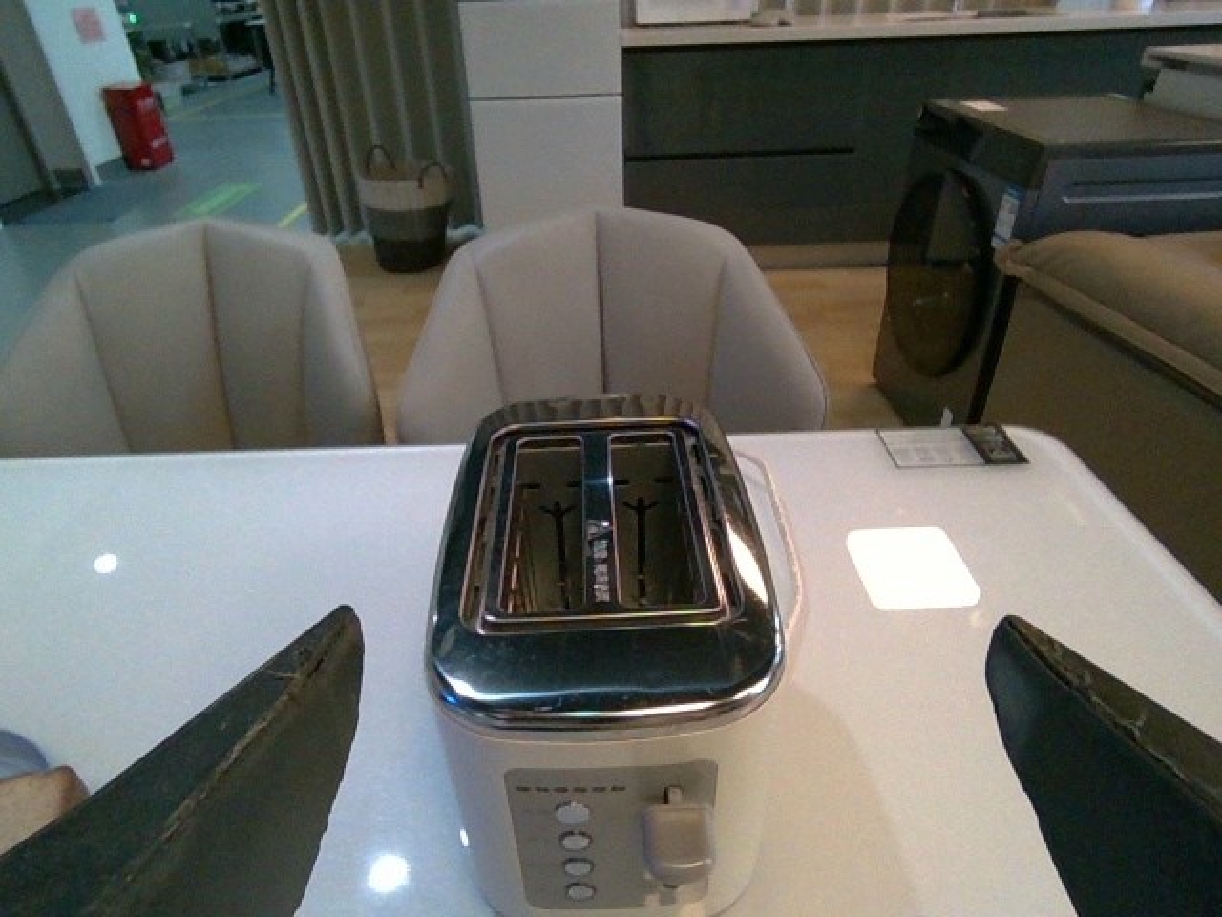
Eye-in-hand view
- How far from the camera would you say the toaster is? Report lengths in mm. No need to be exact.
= 310
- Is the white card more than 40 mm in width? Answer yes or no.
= Yes
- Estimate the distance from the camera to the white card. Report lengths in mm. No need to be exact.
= 633
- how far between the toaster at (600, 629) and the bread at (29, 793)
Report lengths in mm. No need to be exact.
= 370
